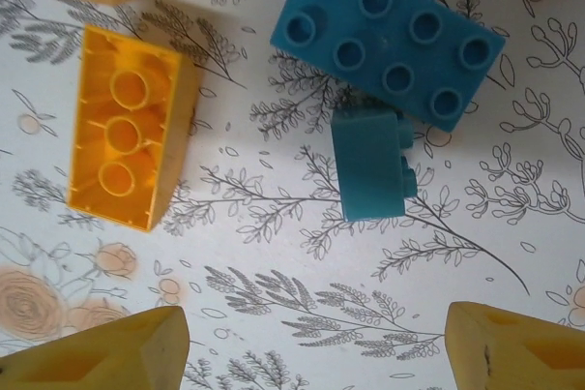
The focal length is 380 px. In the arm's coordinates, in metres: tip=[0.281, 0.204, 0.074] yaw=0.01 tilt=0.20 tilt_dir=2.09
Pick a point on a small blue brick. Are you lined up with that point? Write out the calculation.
Small blue brick: at (370, 164)
Going straight down, the gripper lands at: (329, 226)
Gap right in the image ≈ 0.013 m
Gap up in the image ≈ 0.034 m
Image right, in the arm's axes = (cos(yaw), sin(yaw)) = (cos(0.01), sin(0.01)) = (1.000, 0.010)
Image up, in the arm's axes = (-sin(yaw), cos(yaw)) = (-0.010, 1.000)
Move = gap right × image right + gap up × image up = 0.013 × (1.000, 0.010) + 0.034 × (-0.010, 1.000) = (0.013, 0.034) m
New position = tip + move = (0.281, 0.204) + (0.013, 0.034) = (0.294, 0.238) m
Distance to move = √(0.013² + 0.034²) = 0.036 m
Lined up (within 0.02 m)? 0.036 ≥ 0.02, so no
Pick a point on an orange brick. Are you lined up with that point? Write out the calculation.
Orange brick: at (125, 138)
Going straight down, the gripper lands at: (329, 226)
Gap right in the image ≈ -0.069 m
Gap up in the image ≈ 0.040 m
Image right, in the arm's axes = (cos(yaw), sin(yaw)) = (cos(0.01), sin(0.01)) = (1.000, 0.010)
Image up, in the arm's axes = (-sin(yaw), cos(yaw)) = (-0.010, 1.000)
Move = gap right × image right + gap up × image up = -0.069 × (1.000, 0.010) + 0.040 × (-0.010, 1.000) = (-0.069, 0.039) m
New position = tip + move = (0.281, 0.204) + (-0.069, 0.039) = (0.212, 0.243) m
Distance to move = √((-0.069)² + 0.039²) = 0.079 m
Lined up (within 0.02 m)? 0.079 ≥ 0.02, so no
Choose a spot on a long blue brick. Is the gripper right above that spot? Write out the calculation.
Long blue brick: at (387, 35)
Going straight down, the gripper lands at: (329, 226)
Gap right in the image ≈ 0.019 m
Gap up in the image ≈ 0.070 m
Image right, in the arm's axes = (cos(yaw), sin(yaw)) = (cos(0.01), sin(0.01)) = (1.000, 0.010)
Image up, in the arm's axes = (-sin(yaw), cos(yaw)) = (-0.010, 1.000)
Move = gap right × image right + gap up × image up = 0.019 × (1.000, 0.010) + 0.070 × (-0.010, 1.000) = (0.018, 0.070) m
New position = tip + move = (0.281, 0.204) + (0.018, 0.070) = (0.299, 0.274) m
Distance to move = √(0.018² + 0.070²) = 0.072 m
Lined up (within 0.02 m)? 0.072 ≥ 0.02, so no
